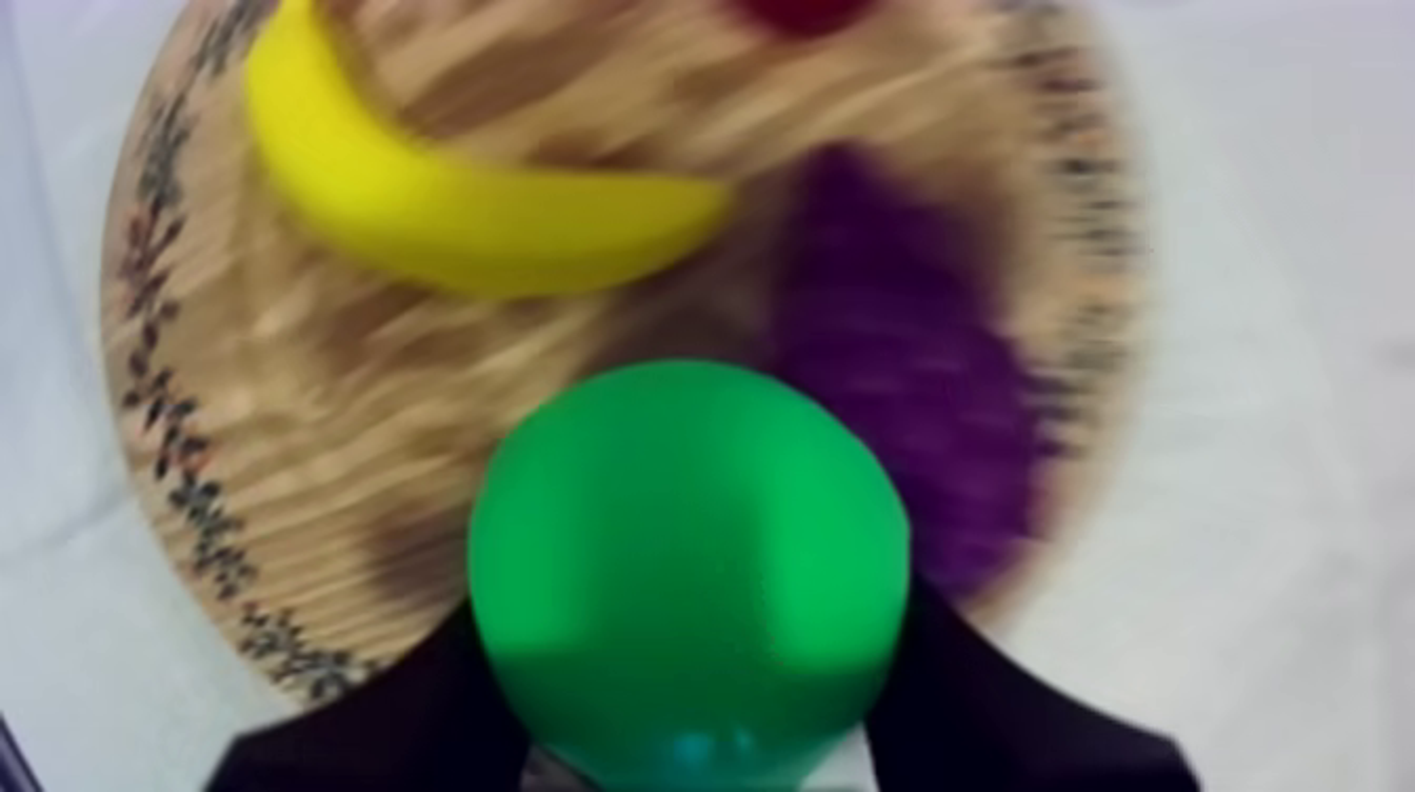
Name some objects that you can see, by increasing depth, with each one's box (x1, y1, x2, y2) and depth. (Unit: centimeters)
1. yellow banana: [244, 0, 729, 297]; 16.8 cm
2. purple grape bunch: [773, 145, 1042, 598]; 16.9 cm
3. round patterned plate: [103, 0, 1141, 704]; 19.7 cm

